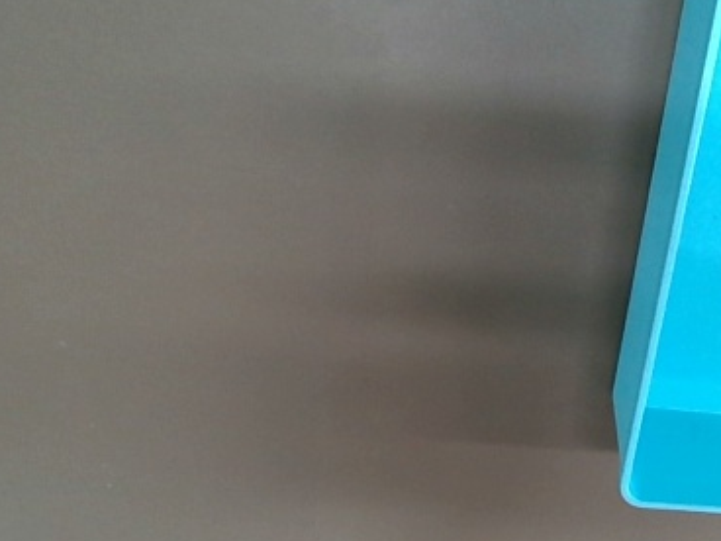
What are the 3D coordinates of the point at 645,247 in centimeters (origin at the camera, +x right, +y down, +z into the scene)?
(16.8, -1.4, 43.2)

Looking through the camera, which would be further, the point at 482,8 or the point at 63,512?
the point at 63,512

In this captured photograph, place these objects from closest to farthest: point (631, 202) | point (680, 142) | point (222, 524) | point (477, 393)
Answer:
point (680, 142), point (631, 202), point (477, 393), point (222, 524)

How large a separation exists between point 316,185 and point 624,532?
0.334 m

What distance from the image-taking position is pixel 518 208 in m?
0.467

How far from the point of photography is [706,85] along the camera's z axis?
337 millimetres

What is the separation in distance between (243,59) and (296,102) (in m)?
0.038

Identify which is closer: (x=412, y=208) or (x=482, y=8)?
(x=482, y=8)

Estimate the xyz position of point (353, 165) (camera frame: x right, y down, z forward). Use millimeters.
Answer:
(-3, -64, 475)

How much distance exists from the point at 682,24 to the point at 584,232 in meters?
0.132

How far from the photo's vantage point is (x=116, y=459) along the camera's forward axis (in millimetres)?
574

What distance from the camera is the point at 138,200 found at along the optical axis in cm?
50.5

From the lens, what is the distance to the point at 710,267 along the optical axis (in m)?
0.460

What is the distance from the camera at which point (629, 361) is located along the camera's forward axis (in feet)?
1.431

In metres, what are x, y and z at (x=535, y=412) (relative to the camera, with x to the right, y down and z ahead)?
(0.121, 0.098, 0.511)

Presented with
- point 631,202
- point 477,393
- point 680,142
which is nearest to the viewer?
point 680,142

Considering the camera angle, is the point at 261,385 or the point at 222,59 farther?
the point at 261,385

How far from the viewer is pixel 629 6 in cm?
42.1

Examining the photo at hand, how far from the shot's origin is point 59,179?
508mm

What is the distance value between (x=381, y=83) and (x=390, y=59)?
0.015 meters

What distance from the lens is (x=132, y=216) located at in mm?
509

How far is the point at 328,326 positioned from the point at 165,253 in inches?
4.50

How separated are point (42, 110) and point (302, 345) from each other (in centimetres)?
21.4
